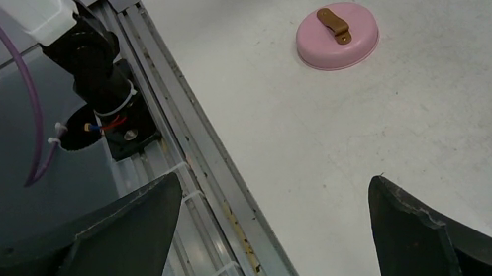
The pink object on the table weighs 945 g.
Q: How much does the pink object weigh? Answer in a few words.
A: 945 g
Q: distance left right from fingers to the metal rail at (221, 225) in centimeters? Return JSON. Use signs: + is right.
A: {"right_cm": -6.9}
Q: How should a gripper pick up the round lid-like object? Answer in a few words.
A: By its brown handle
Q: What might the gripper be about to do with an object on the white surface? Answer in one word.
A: Grasping
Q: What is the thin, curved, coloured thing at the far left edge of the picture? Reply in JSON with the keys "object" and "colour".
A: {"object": "cable", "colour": "purple"}
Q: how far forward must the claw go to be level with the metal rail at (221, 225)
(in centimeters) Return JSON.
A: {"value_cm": 11.1}
